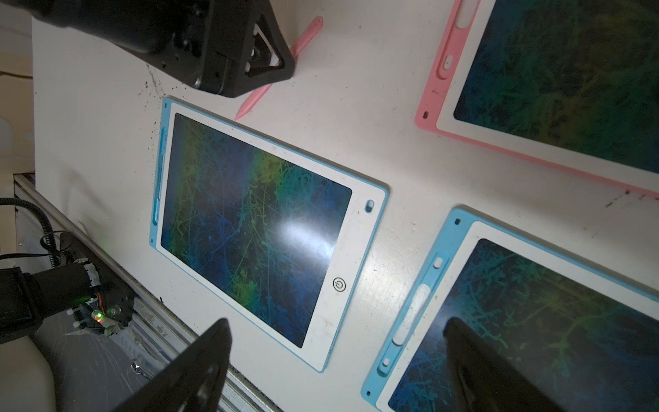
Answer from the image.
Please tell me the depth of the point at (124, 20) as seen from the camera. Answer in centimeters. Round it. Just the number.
12
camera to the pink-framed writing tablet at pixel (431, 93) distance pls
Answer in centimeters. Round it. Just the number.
17
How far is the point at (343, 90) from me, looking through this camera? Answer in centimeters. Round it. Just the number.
19
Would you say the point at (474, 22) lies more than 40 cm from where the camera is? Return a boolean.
false
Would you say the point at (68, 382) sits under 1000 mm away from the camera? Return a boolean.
true
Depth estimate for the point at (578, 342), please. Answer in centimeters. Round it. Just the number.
15
